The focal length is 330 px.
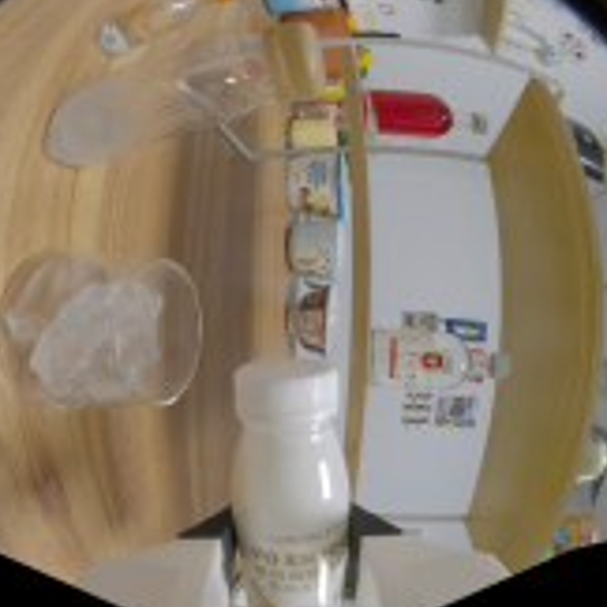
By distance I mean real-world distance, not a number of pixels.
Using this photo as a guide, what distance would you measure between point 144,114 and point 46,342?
10.7 centimetres

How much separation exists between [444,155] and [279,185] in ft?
0.97

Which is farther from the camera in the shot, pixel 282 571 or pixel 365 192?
pixel 365 192

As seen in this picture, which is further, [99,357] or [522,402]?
[522,402]

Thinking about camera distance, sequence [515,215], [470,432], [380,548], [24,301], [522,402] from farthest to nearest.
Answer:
[470,432], [515,215], [522,402], [24,301], [380,548]

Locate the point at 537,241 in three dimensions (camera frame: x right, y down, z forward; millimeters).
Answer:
(214, -66, 238)

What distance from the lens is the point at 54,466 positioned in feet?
0.41

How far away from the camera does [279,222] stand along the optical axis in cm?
56.2

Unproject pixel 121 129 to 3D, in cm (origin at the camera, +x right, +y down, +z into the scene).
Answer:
(-8.1, -8.5, 11.8)

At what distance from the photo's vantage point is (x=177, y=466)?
0.25m

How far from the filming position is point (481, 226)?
1.86 metres

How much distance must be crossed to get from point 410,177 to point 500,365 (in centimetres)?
206.6

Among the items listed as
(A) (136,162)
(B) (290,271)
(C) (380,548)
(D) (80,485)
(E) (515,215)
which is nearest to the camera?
(C) (380,548)

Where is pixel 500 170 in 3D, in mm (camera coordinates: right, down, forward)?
(231, -166, 309)

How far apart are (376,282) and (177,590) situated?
2006mm

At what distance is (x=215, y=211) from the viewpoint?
0.33 m

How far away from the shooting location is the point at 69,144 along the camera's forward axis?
119 mm

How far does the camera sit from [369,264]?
0.591ft

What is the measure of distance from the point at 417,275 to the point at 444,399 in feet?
2.58

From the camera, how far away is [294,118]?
64.3 cm

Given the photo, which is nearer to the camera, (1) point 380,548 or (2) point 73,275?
(1) point 380,548

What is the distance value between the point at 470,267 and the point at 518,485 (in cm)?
190.2

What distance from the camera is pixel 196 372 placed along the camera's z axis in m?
0.30
